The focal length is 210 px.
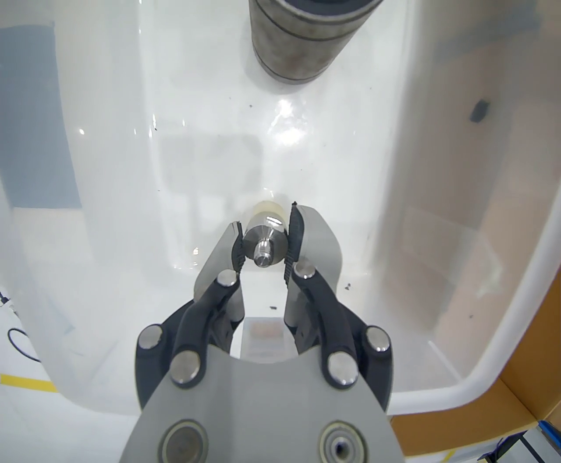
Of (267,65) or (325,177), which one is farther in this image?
(325,177)

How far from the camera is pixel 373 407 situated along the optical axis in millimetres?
49

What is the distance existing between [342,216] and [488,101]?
100 millimetres

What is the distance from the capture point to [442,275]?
10.9cm

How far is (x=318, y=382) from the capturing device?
5.4 cm

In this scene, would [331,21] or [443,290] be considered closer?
[331,21]

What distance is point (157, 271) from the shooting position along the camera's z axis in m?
0.167

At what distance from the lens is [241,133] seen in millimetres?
138

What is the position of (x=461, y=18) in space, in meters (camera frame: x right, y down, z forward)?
(0.093, -0.101, 0.088)

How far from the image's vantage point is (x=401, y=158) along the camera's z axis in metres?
0.138

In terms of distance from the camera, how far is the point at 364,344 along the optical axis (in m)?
0.067

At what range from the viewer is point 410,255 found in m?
0.133

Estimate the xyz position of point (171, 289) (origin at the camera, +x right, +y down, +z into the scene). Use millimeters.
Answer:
(-86, 54, 174)

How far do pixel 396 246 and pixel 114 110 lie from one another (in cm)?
21.2

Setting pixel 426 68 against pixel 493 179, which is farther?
pixel 426 68

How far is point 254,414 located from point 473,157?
131mm

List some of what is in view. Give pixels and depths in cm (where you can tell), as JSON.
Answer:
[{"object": "dark cylindrical bearing", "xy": [302, 40], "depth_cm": 7.6}, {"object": "bin", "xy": [443, 246], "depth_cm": 10.8}, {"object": "small metal fitting", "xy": [263, 239]}]

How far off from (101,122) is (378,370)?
197 mm
